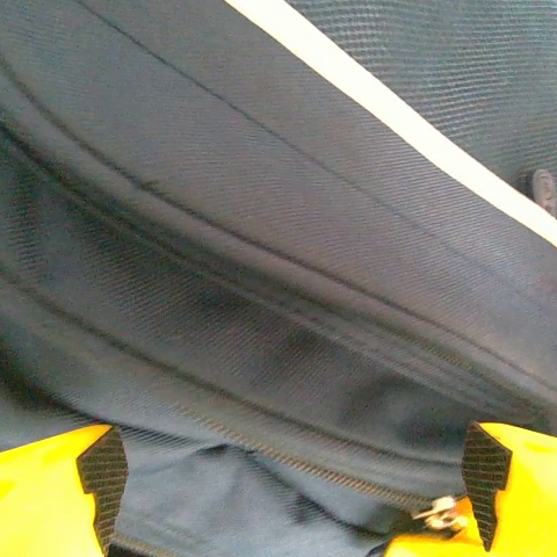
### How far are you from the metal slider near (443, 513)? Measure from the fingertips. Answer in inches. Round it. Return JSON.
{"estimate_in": 2}

